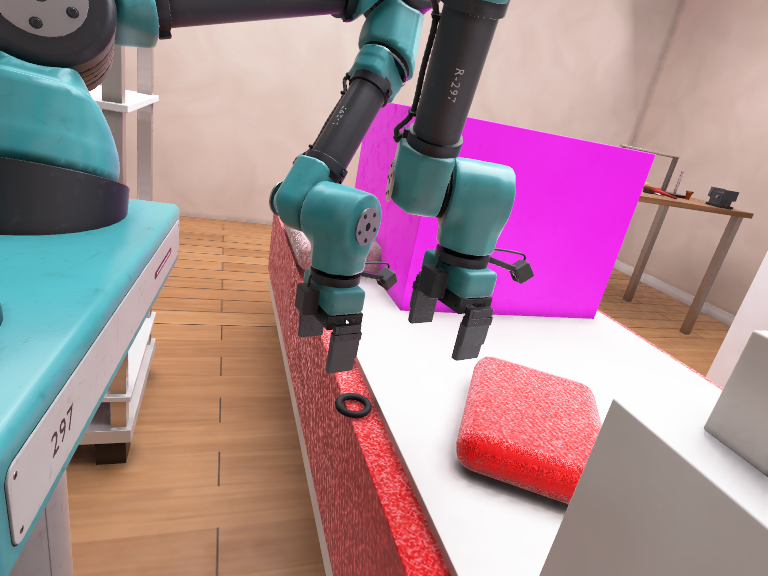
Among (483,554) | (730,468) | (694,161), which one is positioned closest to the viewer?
(730,468)

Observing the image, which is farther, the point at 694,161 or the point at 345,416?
the point at 694,161

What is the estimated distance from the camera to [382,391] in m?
0.825

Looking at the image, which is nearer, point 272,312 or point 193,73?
point 272,312

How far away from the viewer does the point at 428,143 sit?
50.9 cm

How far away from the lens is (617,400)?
1.169 feet

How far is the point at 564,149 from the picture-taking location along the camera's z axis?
112.4 cm

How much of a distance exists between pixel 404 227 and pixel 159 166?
2.680m

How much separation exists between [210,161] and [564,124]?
2843 mm

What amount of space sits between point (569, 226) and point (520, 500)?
2.561 ft

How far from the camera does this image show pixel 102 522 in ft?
3.569

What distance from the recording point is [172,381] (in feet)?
5.304

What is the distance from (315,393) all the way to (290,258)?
57.1 centimetres

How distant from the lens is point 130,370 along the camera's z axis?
126.9 cm

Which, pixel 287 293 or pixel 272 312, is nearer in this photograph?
pixel 287 293

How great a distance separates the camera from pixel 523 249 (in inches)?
47.35

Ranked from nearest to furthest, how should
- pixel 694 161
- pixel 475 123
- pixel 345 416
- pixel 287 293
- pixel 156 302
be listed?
pixel 345 416
pixel 475 123
pixel 287 293
pixel 156 302
pixel 694 161

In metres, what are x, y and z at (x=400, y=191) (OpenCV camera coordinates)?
(0.019, -0.112, 0.553)

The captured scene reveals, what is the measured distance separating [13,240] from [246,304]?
6.197ft

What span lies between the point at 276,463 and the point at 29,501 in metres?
1.189

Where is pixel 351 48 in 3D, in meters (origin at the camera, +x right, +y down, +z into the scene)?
(-0.224, -1.653, 3.290)

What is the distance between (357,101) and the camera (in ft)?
2.172

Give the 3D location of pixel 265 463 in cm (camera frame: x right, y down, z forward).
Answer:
(-33.5, 49.6, 134.7)
